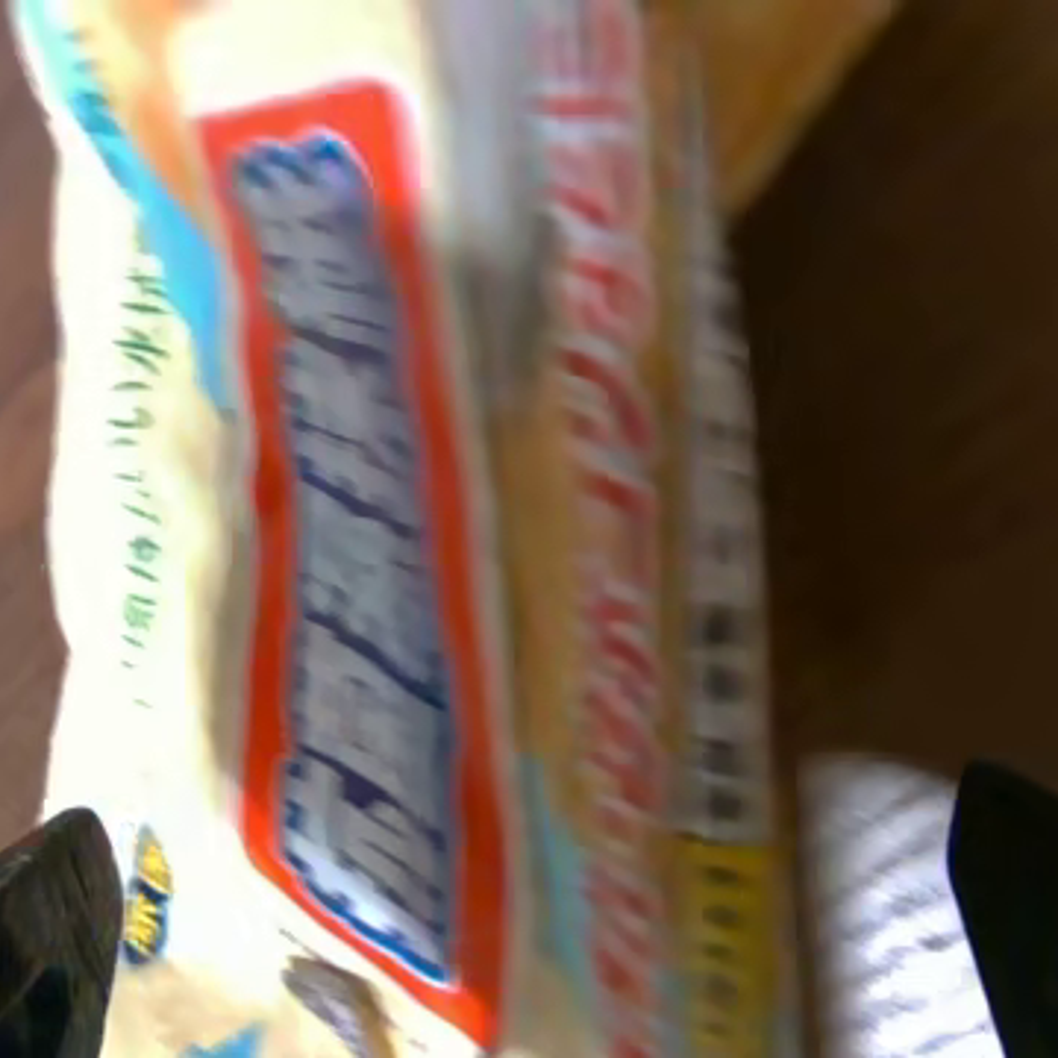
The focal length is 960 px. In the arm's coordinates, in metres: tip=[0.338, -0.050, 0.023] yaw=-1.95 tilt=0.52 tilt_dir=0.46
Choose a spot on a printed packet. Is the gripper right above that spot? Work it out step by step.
Printed packet: pixel (412, 736)
Spot straight below the gripper: (503, 875)
Gap right in the image: about -0.004 m
Gap up in the image: about 0.017 m
Image right, in the arm's axes = (cos(yaw), sin(yaw)) = (cos(-1.95), sin(-1.95)) = (-0.370, -0.929)
Image up, in the arm's axes = (-sin(yaw), cos(yaw)) = (0.929, -0.370)
Move = gap right * image right + gap up * image up = -0.004 * (-0.370, -0.929) + 0.017 * (0.929, -0.370) = (0.017, -0.003) m
Goal = tip + move = (0.338, -0.050) + (0.017, -0.003) = (0.355, -0.053) m
Length of the move = sqrt(0.017^2 + (-0.003)^2) = 0.017 m
Lined up (within 0.02 m)? 0.017 < 0.02, so yes
